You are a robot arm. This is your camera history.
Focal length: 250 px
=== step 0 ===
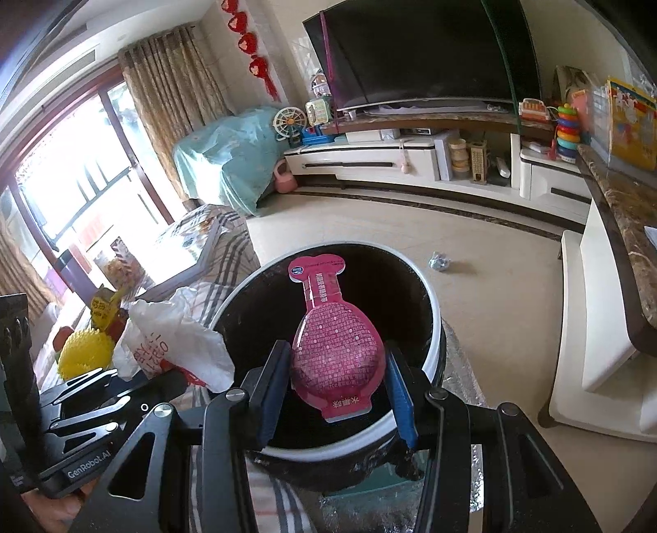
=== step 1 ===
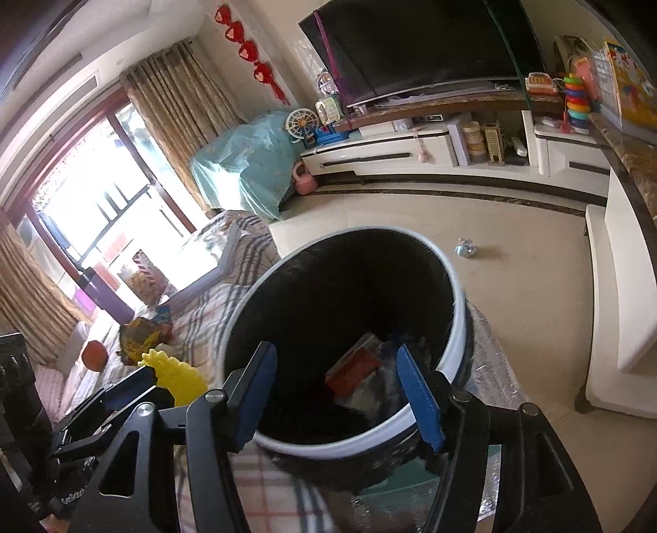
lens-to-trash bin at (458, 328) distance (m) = 0.124
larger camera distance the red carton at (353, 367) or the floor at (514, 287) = floor
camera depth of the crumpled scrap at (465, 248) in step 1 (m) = 0.777
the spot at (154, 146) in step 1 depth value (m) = 1.830
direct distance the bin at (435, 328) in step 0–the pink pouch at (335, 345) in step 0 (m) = 0.074
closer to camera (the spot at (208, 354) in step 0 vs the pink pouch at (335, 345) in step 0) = pink pouch at (335, 345) in step 0
